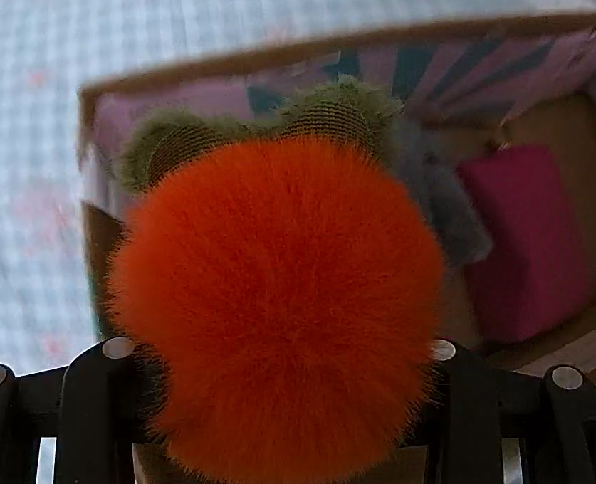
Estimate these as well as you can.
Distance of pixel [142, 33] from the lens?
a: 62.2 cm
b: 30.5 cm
b
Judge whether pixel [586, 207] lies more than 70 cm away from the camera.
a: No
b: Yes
a
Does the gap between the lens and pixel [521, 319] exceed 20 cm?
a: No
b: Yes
b
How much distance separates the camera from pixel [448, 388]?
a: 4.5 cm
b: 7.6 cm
b
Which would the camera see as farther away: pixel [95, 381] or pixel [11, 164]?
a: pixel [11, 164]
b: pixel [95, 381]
a
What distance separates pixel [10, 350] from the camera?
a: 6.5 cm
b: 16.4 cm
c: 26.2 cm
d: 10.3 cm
c
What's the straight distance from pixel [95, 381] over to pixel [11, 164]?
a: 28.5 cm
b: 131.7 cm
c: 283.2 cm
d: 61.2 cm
a
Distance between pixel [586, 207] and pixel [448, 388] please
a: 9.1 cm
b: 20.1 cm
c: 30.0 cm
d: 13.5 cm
c
